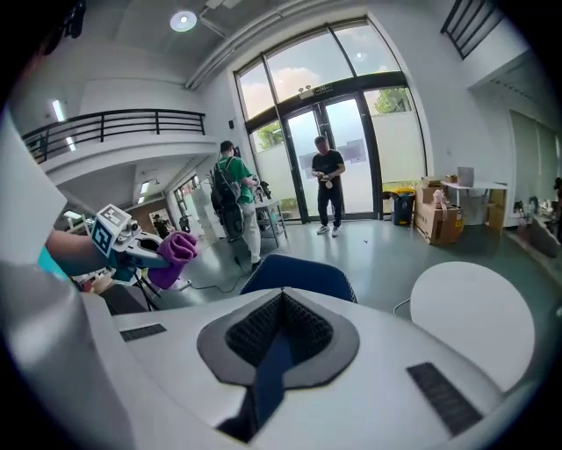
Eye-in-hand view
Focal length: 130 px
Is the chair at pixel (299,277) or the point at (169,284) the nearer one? the point at (169,284)
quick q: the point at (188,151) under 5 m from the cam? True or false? true
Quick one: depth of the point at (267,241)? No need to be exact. approximately 2.6 m
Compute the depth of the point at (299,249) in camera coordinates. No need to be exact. approximately 2.0 m
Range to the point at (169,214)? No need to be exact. approximately 5.0 m
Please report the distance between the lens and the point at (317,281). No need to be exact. approximately 0.3 m
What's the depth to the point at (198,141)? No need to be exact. approximately 2.5 m
